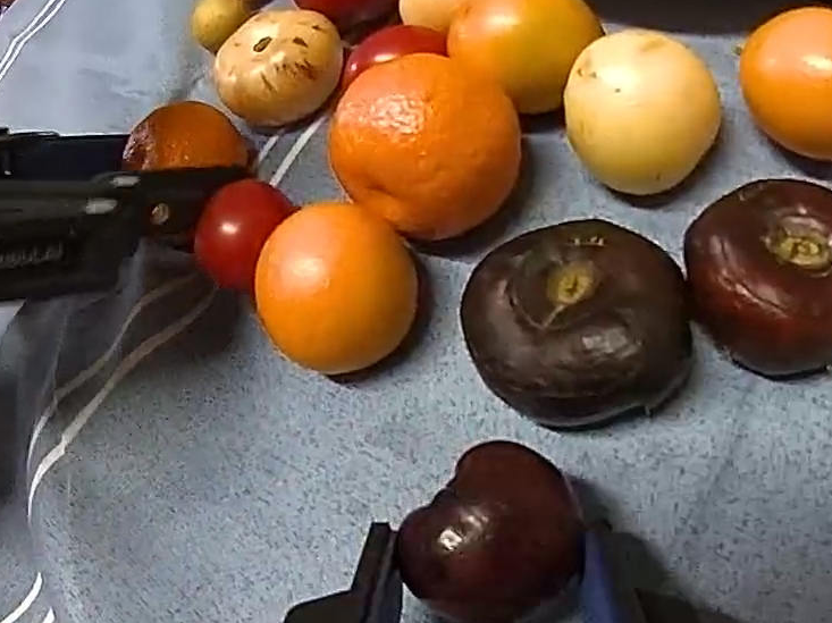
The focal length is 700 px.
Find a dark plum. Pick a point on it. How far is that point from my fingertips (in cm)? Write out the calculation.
Where the fingertips would meet: pixel (500, 558), depth ≈ 12.9 cm
Dark plum: pixel (494, 535), depth ≈ 10.8 cm
Forward = object depth − fingertip depth = 10.8 − 12.9 = -2.1 cm
Right of the fingertips ≈ -0.1 cm
Down from the fingertips ≈ -1.0 cm
Straight-line distance = √(forward² + right² + down²) = √((-2.1)² + (-0.1)² + (-1.0)²) = 2.3 cm
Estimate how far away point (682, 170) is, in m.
0.147
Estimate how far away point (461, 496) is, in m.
0.112
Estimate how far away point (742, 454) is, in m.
0.128
